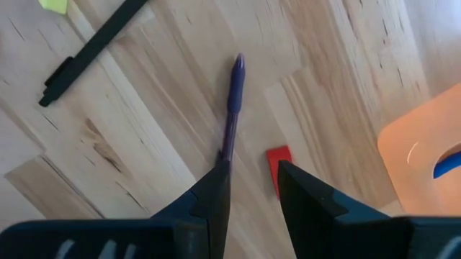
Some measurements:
With a reach of 5 centimetres from the fingertips, would the gripper be able to touch the red eraser at (279, 154) without moving the arm?
[A] No [B] Yes
=> A
To drag the purple pen at (238, 75) across to the red eraser at (279, 154), does it go up or down in the image?
[A] down [B] up
=> A
Is 4 centimetres of forward travel enough to carry the fingertips beyond the point where they line up with the purple pen at (238, 75)?
[A] Yes [B] No
=> B
